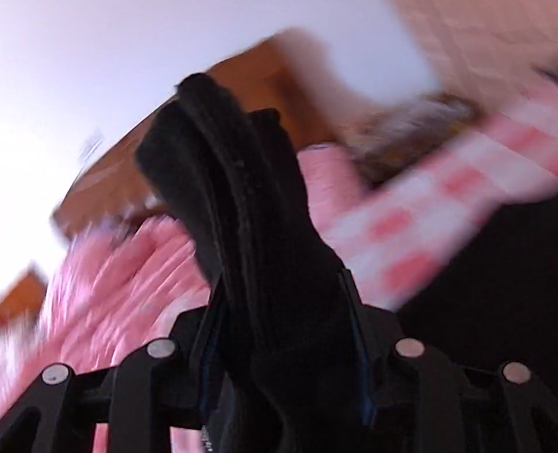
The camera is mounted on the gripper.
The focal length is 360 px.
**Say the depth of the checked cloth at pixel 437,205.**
About 41 cm.

